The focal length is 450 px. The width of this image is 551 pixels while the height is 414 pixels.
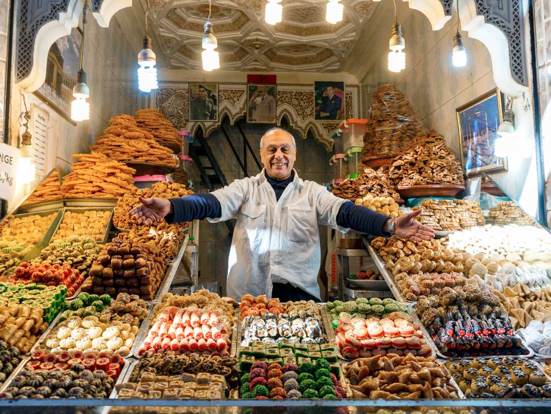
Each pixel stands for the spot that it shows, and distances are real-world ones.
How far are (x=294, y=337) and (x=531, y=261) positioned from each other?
5.15ft

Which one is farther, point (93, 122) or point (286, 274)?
point (93, 122)

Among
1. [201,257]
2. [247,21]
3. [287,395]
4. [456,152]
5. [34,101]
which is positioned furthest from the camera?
[201,257]

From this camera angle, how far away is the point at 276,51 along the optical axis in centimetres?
820

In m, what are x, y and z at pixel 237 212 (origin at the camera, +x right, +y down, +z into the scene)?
(-0.26, 0.03, 3.08)

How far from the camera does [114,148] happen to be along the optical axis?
4.63 m

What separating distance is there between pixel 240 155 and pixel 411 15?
5048 mm

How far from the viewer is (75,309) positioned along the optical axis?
2.14 meters

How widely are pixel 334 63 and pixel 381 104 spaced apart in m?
3.69

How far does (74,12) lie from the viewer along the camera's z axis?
3010mm

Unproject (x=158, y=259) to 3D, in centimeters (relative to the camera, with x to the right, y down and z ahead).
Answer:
(-71, 32, 273)

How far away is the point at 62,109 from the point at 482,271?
3.82 m

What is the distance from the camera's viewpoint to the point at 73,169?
3.95 meters

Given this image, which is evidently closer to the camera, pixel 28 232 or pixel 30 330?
pixel 30 330

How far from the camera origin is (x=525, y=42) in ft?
10.3

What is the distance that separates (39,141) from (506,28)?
368cm

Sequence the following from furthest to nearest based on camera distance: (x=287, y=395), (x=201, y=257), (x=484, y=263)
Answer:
(x=201, y=257)
(x=484, y=263)
(x=287, y=395)

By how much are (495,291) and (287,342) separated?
3.92 feet

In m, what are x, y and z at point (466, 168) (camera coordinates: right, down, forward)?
(1.93, -0.39, 4.51)

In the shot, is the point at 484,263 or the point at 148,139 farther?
the point at 148,139

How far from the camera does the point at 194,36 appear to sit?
7.58 meters

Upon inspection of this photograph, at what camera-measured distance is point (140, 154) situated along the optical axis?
15.3 feet

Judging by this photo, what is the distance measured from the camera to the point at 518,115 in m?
3.32
